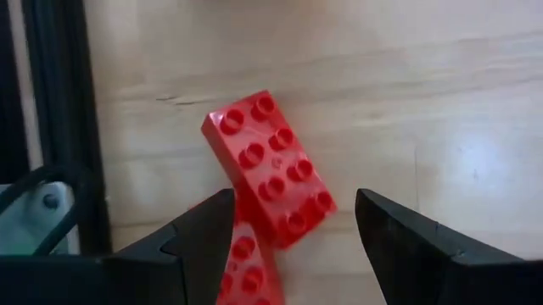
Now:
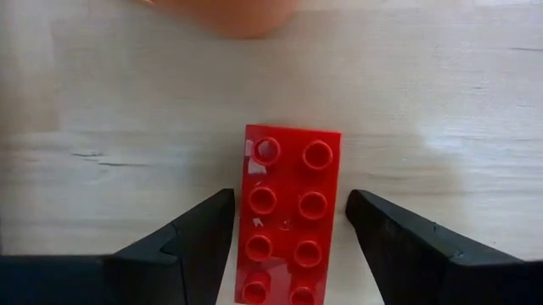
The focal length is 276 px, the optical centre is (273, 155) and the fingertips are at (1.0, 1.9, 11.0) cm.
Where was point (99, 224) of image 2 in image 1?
[172, 154]
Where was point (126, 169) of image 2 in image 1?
[195, 106]
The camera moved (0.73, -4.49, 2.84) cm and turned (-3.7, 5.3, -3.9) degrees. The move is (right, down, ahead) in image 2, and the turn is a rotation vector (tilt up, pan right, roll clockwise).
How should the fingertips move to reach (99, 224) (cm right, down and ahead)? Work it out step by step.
In image 1: (172, 154)
Lens distortion: small
Without the rotation = (172, 154) rotated by (3.7, -5.3, 3.9) degrees = (143, 128)
Shift in y = 128 - 224 = -96 px
Pixels from centre = 128 - 155 = -27 px
Depth = (focal length * move down - pixels from centre * move ahead) / shift = (276 * (-4.49) - (-27) * 2.84) / (-96) = (-1239.24 - (-76.68)) / (-96) = -1162.56 / (-96) = 12.1 cm
Right of the camera = (x - centre x) * depth / focal length = (99 - 273) * 12.1 / 276 = -7.6 cm
Down from the camera = (y - centre y) * depth / focal length = (224 - 155) * 12.1 / 276 = 3.0 cm
Offset = (right, down, depth) - fingertips = (-7.6, 3.0, 12.1) - (1.0, 1.9, 11.0) = (-8.6, 1.1, 1.1) cm
Is that point where the fingertips would close? no
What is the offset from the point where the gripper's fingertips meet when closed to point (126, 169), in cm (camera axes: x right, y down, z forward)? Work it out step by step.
In image 1: (195, 106)
Lens distortion: small
Without the rotation = (195, 106) rotated by (3.7, -5.3, 3.9) degrees = (170, 79)
Shift in y = 79 - 169 = -90 px
Pixels from centre = 79 - 155 = -76 px
Depth = (focal length * move down - pixels from centre * move ahead) / shift = (276 * (-4.49) - (-76) * 2.84) / (-90) = (-1239.24 - (-215.84)) / (-90) = -1023.4 / (-90) = 11.4 cm
Right of the camera = (x - centre x) * depth / focal length = (126 - 273) * 11.4 / 276 = -6.1 cm
Down from the camera = (y - centre y) * depth / focal length = (169 - 155) * 11.4 / 276 = 0.6 cm
Offset = (right, down, depth) - fingertips = (-6.1, 0.6, 11.4) - (1.0, 1.9, 11.0) = (-7.1, -1.3, 0.4) cm
Is that point where the fingertips would close? no
